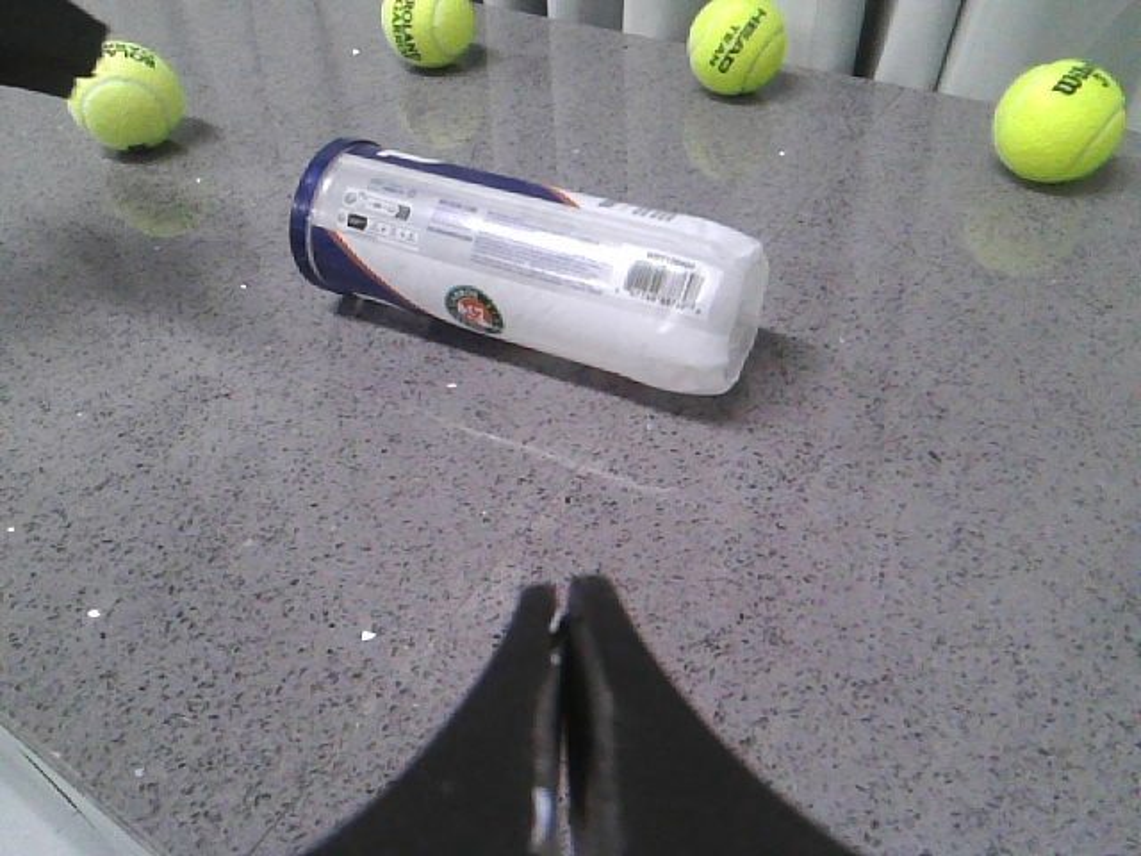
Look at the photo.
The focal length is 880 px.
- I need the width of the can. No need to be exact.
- 70 millimetres
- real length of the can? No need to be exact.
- 221 millimetres
